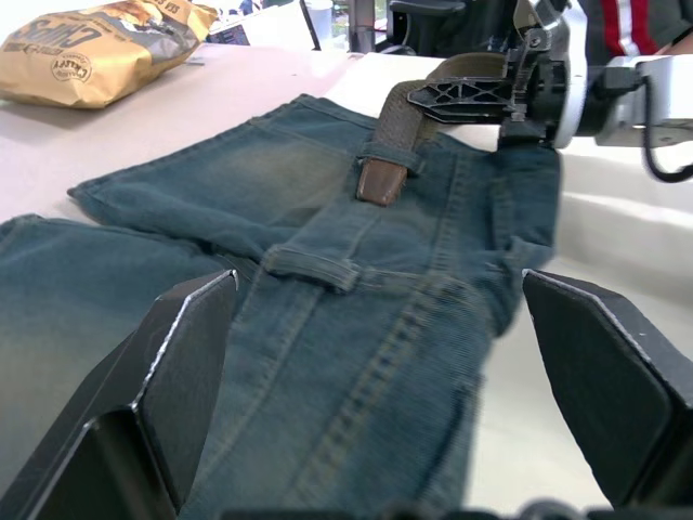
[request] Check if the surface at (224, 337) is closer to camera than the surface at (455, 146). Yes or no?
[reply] yes
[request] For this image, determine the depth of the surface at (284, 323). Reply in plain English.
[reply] I'd estimate 22.8 centimeters.
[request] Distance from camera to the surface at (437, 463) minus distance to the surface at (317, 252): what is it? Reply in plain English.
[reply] Estimated -9.7 centimeters.
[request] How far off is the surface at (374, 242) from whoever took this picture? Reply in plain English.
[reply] It's roughly 27.3 centimeters from the lens.
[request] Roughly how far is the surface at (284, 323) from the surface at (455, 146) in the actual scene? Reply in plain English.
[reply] ~23.2 centimeters
